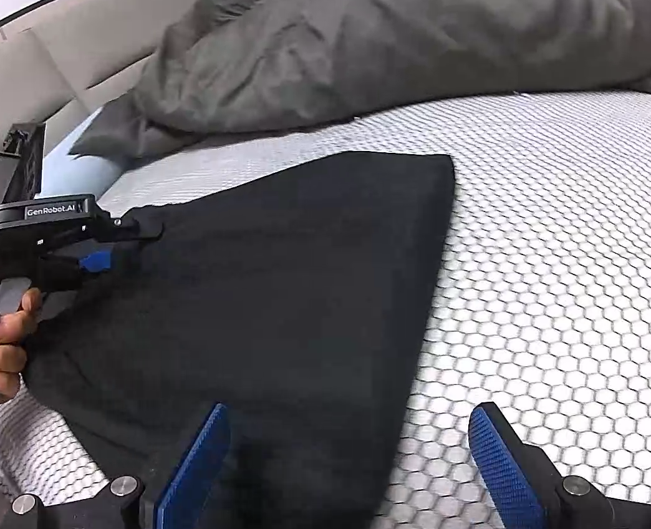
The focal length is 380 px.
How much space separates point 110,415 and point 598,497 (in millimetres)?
236

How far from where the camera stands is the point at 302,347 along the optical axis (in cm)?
18.1

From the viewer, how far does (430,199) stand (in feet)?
0.797

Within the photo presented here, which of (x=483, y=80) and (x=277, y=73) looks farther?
(x=277, y=73)

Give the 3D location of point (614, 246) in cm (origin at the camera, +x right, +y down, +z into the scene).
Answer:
(17.3, -1.6, 18.3)

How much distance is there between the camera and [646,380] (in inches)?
4.72

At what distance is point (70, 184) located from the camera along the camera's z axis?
29.23 inches

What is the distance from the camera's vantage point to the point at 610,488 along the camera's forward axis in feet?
0.315

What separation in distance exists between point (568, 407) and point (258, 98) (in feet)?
1.959

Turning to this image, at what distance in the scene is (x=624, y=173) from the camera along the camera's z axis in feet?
0.747

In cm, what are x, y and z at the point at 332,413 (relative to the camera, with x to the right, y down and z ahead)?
(0.3, 6.1, 14.9)

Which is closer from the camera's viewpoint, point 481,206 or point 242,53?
point 481,206

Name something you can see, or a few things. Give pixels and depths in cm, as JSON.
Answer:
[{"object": "white honeycomb-patterned mattress", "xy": [613, 286], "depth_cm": 16.3}, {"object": "light blue pillow", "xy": [77, 174], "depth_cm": 75.7}, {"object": "crumpled grey duvet", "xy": [426, 18], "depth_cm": 40.1}]

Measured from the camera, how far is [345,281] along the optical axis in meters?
0.205

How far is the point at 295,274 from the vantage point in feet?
0.729

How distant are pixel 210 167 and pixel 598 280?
0.542m

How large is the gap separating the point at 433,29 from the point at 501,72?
0.100 m

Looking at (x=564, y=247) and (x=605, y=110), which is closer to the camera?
(x=564, y=247)
